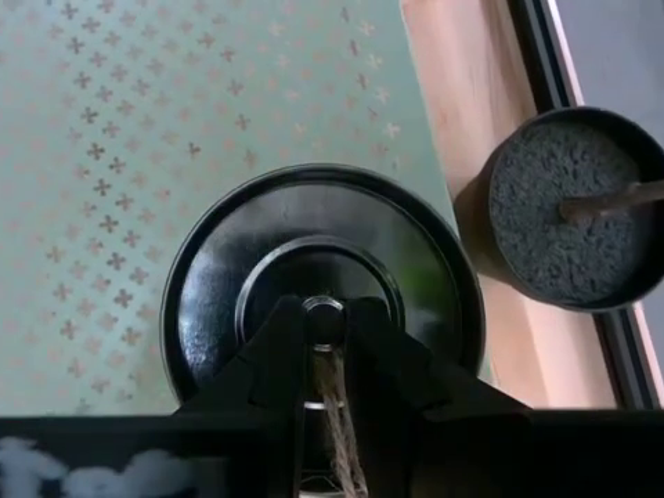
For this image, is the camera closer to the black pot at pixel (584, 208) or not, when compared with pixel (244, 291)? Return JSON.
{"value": false}
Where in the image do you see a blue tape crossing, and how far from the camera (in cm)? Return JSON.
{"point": null, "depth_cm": null}
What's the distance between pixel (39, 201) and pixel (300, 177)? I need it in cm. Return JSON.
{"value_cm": 29.3}
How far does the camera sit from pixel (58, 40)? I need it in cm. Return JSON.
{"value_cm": 32.3}
